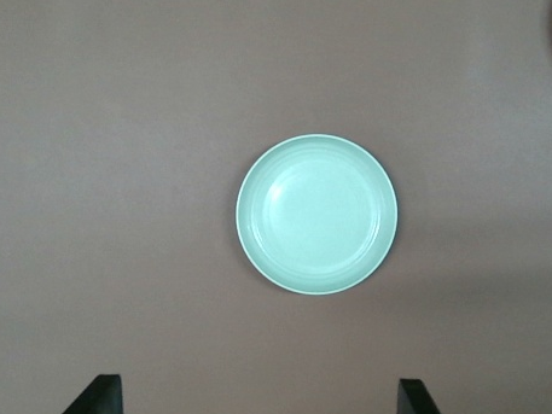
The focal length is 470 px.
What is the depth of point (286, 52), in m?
0.59
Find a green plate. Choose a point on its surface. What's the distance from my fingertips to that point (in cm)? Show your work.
Where the fingertips would meet: pixel (260, 401), depth ~ 16.4 cm
Green plate: pixel (317, 198), depth ~ 60.1 cm
Forward = object depth - fingertip depth = 60.1 - 16.4 = 43.7 cm
Right of the fingertips ~ 4.5 cm
Down from the fingertips ~ -9.6 cm
Total distance = sqrt(forward**2 + right**2 + down**2) = sqrt(43.7**2 + 4.5**2 + (-9.6)**2) = 45.0 cm
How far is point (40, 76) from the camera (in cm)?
59.5
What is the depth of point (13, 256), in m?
0.61
